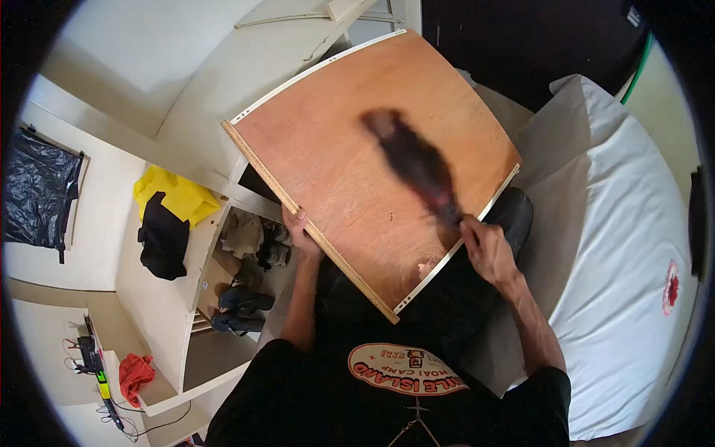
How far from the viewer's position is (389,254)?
368mm

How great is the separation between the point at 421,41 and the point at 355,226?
1.568 feet

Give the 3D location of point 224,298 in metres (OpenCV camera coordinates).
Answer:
(-0.523, 0.290, 0.758)

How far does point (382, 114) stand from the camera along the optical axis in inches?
14.08

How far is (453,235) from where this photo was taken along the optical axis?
1.294 ft

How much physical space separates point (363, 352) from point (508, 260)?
0.263 m

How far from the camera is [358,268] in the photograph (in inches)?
14.13

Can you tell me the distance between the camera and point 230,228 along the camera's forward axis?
0.865 meters

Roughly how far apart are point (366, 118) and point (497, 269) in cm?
32.4

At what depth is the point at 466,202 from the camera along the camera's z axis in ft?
1.328

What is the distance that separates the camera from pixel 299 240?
0.341 metres

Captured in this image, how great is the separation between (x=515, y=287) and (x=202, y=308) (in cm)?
108.4

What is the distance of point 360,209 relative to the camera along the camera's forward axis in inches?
14.23

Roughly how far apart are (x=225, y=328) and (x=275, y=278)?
1.074ft

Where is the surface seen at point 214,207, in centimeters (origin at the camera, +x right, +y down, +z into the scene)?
(-26.0, -3.1, 35.9)

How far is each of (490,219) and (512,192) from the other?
0.271 ft

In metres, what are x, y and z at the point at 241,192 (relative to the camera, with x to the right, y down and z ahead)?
(-0.235, -0.064, 0.420)

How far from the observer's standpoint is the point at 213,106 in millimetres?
495
